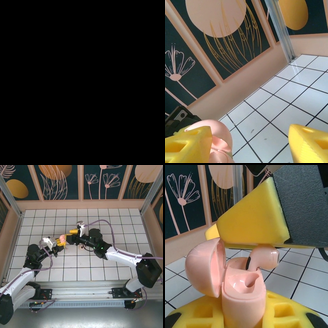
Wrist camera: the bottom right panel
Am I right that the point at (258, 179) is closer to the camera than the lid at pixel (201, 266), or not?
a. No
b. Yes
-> a.
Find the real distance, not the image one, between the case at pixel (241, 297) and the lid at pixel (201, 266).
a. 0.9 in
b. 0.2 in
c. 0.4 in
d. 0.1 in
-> a.
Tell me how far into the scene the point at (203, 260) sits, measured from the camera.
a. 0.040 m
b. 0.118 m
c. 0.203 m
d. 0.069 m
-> d.
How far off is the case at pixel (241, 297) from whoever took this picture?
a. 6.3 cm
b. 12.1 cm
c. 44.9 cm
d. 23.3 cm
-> a.
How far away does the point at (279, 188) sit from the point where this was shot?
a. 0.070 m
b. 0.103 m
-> a.
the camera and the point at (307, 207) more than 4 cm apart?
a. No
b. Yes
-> b.
